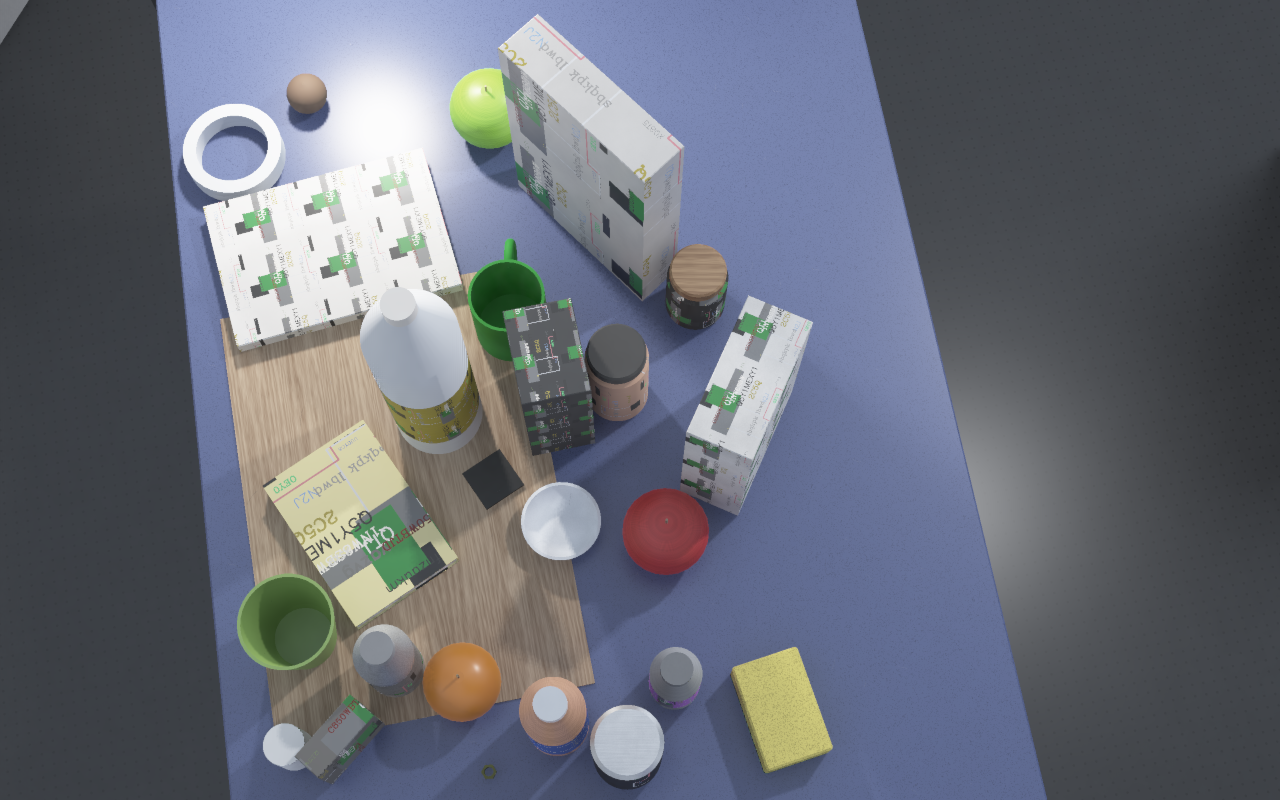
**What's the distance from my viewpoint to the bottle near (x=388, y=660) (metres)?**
1.46

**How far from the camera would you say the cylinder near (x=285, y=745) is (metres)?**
1.51

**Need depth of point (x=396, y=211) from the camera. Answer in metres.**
1.71

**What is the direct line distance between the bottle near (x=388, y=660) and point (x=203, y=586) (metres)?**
1.19

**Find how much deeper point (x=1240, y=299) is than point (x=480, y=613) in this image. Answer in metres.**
1.11

